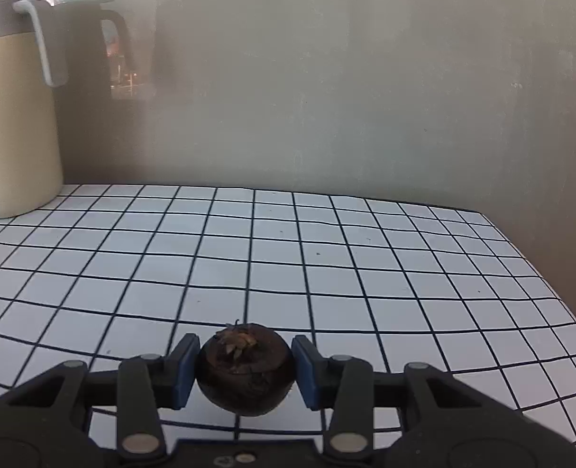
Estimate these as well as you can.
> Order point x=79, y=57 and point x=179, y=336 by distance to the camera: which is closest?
point x=179, y=336
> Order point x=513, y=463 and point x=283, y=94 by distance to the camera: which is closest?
point x=513, y=463
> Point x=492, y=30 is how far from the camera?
38 cm
